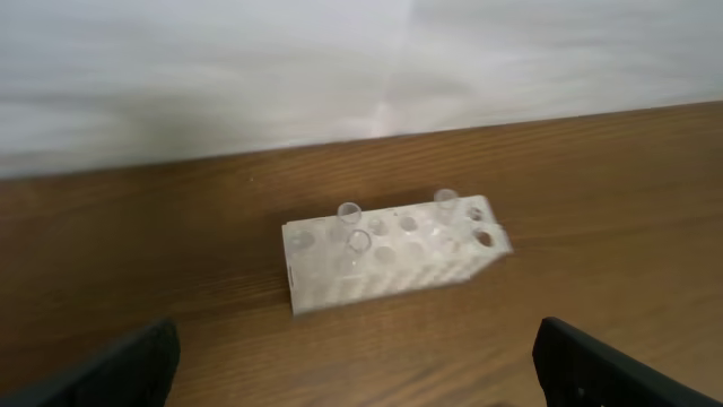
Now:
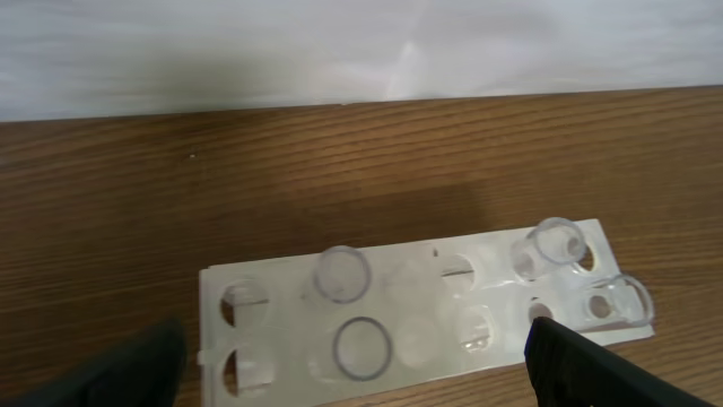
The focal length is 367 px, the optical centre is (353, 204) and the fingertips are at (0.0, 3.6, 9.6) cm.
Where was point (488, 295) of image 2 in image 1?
[424, 234]
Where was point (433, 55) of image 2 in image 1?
[398, 108]
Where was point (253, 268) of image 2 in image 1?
[307, 222]
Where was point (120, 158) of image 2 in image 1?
[207, 183]
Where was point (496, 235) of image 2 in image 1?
[427, 204]
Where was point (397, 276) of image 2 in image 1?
[377, 227]
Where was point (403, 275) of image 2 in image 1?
[380, 225]
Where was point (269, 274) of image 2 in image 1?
[314, 226]
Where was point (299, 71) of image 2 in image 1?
[313, 124]
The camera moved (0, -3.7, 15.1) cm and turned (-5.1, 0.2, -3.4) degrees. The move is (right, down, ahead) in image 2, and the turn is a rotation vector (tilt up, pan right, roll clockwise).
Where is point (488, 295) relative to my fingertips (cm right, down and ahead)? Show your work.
In image 1: (424, 234)
Lens distortion: small
Corrected for the turn = (424, 234) rotated by (5.1, -0.2, 3.4) degrees = (421, 205)
Disparity in y = 205 - 295 = -90 px
Pixels from centre = 205 - 204 = 1 px
Depth = (focal length · move down - pixels from centre · move ahead) / disparity = (367 · (-3.7) - 1 · 15.1) / (-90) = (-1357.9 - 15.1) / (-90) = -1373 / (-90) = 15.3 cm
Right of the camera = (x - centre x) · depth / focal length = (488 - 353) · 15.3 / 367 = 5.6 cm
Down from the camera = (y - centre y) · depth / focal length = (295 - 204) · 15.3 / 367 = 3.8 cm
Offset = (right, down, depth) - fingertips = (5.6, 3.8, 15.3) - (0.0, 3.6, 9.6) = (5.6, 0.2, 5.7) cm
Would the fingertips close on that exact spot? no
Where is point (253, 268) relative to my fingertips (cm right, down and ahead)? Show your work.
In image 1: (307, 222)
Lens distortion: small
Corrected for the turn = (307, 222) rotated by (5.1, -0.2, 3.4) degrees = (306, 187)
Disparity in y = 187 - 268 = -81 px
Pixels from centre = 187 - 204 = -17 px
Depth = (focal length · move down - pixels from centre · move ahead) / disparity = (367 · (-3.7) - (-17) · 15.1) / (-81) = (-1357.9 - (-256.7)) / (-81) = -1101.2 / (-81) = 13.6 cm
Right of the camera = (x - centre x) · depth / focal length = (253 - 353) · 13.6 / 367 = -3.7 cm
Down from the camera = (y - centre y) · depth / focal length = (268 - 204) · 13.6 / 367 = 2.4 cm
Offset = (right, down, depth) - fingertips = (-3.7, 2.4, 13.6) - (0.0, 3.6, 9.6) = (-3.7, -1.2, 4.0) cm
Would the fingertips close on that exact spot? no
